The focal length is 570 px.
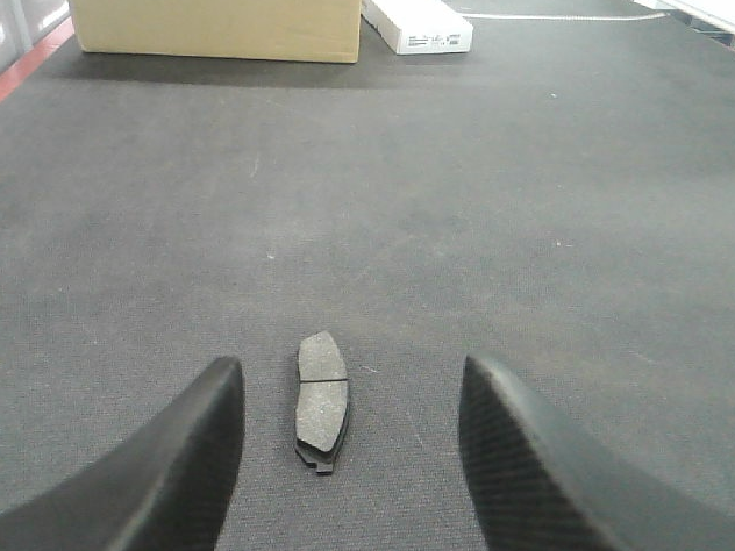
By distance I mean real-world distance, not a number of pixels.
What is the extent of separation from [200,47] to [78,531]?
3.243ft

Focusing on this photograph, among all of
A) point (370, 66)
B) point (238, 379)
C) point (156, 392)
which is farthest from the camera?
point (370, 66)

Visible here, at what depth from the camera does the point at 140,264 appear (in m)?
0.50

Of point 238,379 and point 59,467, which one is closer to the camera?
point 238,379

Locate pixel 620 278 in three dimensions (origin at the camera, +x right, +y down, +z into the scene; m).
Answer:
(0.229, 0.002, 0.529)

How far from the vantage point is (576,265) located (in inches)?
21.29

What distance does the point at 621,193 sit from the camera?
2.147 ft

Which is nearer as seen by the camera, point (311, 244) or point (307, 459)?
point (307, 459)

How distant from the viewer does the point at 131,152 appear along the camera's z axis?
2.191 ft

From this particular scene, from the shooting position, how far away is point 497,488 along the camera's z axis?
101 mm

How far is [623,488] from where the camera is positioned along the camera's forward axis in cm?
7.5

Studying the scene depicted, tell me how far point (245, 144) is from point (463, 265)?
0.33 metres

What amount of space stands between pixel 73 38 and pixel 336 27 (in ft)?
1.53

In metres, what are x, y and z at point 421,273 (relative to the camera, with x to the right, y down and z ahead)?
(0.049, -0.002, 0.517)

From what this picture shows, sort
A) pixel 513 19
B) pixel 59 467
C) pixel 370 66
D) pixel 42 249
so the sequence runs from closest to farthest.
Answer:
pixel 59 467 → pixel 42 249 → pixel 370 66 → pixel 513 19

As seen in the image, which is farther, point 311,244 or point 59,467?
point 311,244

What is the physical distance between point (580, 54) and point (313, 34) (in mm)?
510

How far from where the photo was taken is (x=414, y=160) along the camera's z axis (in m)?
0.69

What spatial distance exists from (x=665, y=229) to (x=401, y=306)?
310 millimetres

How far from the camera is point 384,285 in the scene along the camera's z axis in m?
0.50

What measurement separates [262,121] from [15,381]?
47.1 centimetres

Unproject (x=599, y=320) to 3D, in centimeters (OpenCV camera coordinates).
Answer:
(19.1, 3.6, 48.1)

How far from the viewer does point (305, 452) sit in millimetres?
362
